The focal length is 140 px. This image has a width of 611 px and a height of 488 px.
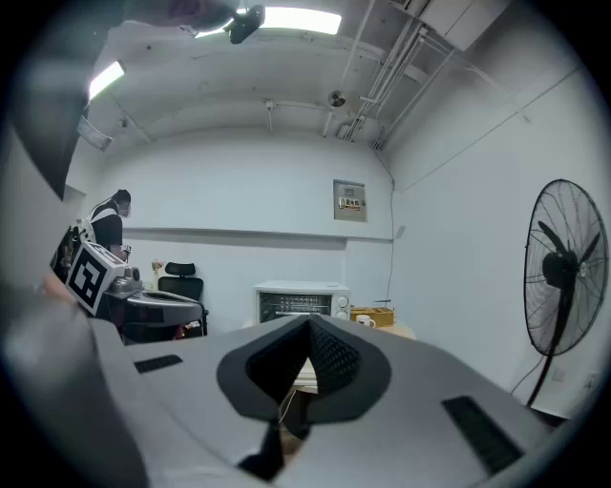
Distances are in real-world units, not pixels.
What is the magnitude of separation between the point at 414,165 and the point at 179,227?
299.5 cm

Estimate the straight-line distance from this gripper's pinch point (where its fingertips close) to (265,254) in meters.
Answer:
1.611

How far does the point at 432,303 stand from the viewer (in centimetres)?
112.2

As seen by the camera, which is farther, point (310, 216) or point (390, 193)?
point (390, 193)

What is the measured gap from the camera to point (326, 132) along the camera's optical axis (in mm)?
1784

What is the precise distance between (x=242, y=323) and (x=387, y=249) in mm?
2040

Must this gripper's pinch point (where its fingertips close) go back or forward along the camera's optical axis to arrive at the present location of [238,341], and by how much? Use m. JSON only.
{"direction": "back", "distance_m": 0.041}

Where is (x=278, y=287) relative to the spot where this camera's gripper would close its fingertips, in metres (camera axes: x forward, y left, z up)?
(0.489, 0.123, -0.133)

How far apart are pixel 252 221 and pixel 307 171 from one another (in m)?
0.946

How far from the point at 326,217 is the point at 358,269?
29.08 inches

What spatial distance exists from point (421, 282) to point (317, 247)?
1.260 m

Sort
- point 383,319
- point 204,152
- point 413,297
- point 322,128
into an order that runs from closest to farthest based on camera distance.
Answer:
point 383,319
point 413,297
point 204,152
point 322,128

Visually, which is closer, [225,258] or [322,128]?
[225,258]

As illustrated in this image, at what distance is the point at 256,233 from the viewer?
5.383 ft

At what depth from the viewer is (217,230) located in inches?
58.98

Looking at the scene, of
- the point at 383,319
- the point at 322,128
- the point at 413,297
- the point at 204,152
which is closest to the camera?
the point at 383,319

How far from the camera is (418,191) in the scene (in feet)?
4.596

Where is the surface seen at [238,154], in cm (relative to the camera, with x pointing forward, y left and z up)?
(162.3, 93.7, 119.1)

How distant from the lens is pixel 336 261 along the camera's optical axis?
5.755 feet

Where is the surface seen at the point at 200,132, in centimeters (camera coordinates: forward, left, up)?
(157.4, 166.1, 172.0)

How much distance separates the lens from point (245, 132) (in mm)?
1683

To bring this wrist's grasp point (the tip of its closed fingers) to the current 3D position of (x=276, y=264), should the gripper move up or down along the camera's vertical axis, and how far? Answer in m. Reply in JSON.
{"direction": "down", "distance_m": 0.185}

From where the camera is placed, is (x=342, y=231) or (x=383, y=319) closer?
(x=383, y=319)

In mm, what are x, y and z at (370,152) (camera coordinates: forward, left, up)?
(1946, -981, 1443)

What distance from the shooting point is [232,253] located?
5.174 ft

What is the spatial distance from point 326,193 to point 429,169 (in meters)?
1.240

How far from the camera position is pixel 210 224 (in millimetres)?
1474
